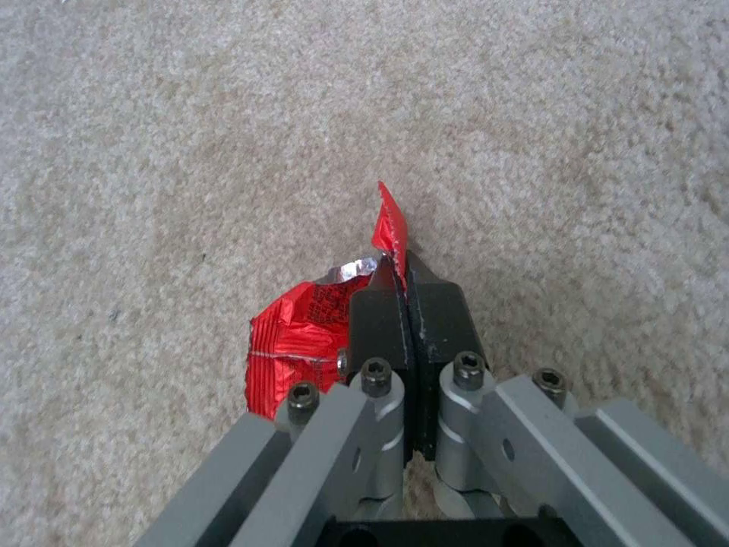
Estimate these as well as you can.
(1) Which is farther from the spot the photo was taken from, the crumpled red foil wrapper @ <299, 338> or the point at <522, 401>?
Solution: crumpled red foil wrapper @ <299, 338>
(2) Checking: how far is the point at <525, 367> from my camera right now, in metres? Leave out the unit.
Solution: 0.121
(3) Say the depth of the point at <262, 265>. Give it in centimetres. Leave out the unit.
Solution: 14.9
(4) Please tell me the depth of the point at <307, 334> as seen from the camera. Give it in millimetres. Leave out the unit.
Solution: 126
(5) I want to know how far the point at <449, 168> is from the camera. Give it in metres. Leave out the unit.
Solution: 0.148
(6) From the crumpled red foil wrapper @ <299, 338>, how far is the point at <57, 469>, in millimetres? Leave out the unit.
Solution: 101
